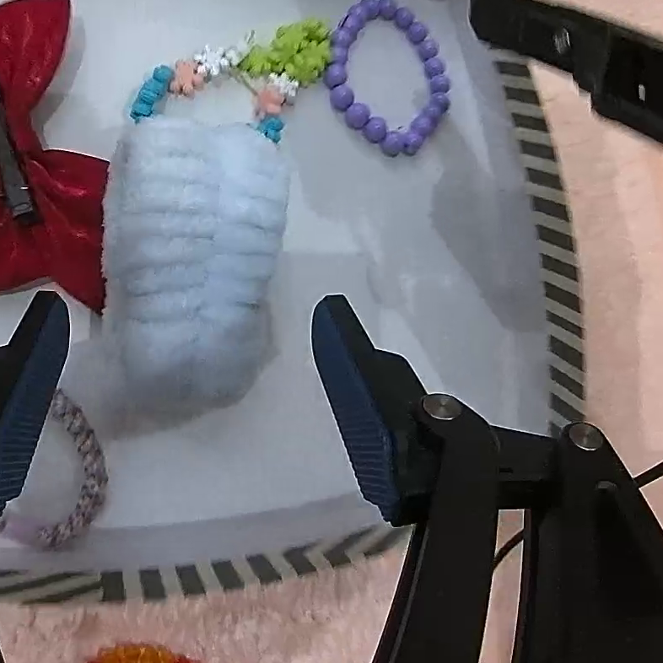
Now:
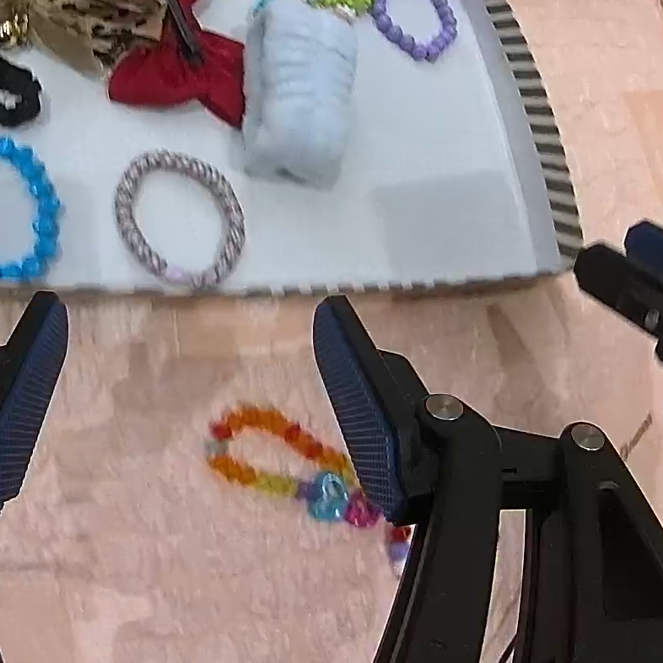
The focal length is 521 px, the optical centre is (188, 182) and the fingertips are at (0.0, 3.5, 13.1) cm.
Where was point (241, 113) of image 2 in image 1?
[100, 300]
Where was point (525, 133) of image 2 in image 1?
[533, 266]
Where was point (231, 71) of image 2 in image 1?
[84, 227]
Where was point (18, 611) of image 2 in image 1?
out of view
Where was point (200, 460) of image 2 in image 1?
out of view
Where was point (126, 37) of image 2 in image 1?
out of view
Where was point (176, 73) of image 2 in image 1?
[2, 236]
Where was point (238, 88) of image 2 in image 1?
[94, 256]
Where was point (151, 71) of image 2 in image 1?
out of view
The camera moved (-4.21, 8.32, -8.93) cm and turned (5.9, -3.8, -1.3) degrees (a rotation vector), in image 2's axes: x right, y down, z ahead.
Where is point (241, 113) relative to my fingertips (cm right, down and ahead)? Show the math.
In image 1: (100, 300)
Lens distortion: small
Without the rotation = (100, 300) rotated by (-5.9, 3.8, 1.3) degrees = (130, 355)
Disparity in y = 355 − 113 = 242 px
Pixels from centre = 355 − 182 = 173 px
Depth = (focal length × move down − pixels from centre × move ahead) / disparity = (521 × 8.32 − 173 × (-8.93)) / 242 = (4334.72 − (-1544.89)) / 242 = 5879.61 / 242 = 24.3 cm
Right of the camera = (x − centre x) × depth / focal length = (241 − 188) × 24.3 / 521 = 2.5 cm
Down from the camera = (y − centre y) × depth / focal length = (113 − 182) × 24.3 / 521 = -3.2 cm
Offset = (right, down, depth) − fingertips = (2.5, -3.2, 24.3) − (0.0, 3.5, 13.1) = (2.5, -6.7, 11.2) cm
If I closed now, would that point be between the fingertips? no
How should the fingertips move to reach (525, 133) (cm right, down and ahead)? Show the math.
In image 1: (533, 266)
Lens distortion: too large to triangulate
Depth ≈ 25.4 cm
Right of the camera ≈ 19.5 cm
Down from the camera ≈ -2.8 cm
Offset = (right, down, depth) − fingertips = (19.5, -2.8, 25.4) − (0.0, 3.5, 13.1) = (19.5, -6.3, 12.3) cm
If I closed now, would that point be between the fingertips? no
